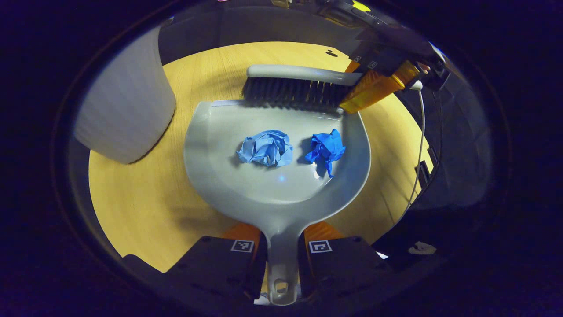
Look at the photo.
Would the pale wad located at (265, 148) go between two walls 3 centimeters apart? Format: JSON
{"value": false}
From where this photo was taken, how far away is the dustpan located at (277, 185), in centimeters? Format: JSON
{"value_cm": 15.0}
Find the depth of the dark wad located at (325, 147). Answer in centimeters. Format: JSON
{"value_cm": 14.9}
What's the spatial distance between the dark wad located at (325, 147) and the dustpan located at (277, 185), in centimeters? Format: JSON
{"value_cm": 7.1}
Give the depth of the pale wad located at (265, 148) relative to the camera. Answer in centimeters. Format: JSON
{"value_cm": 15.0}
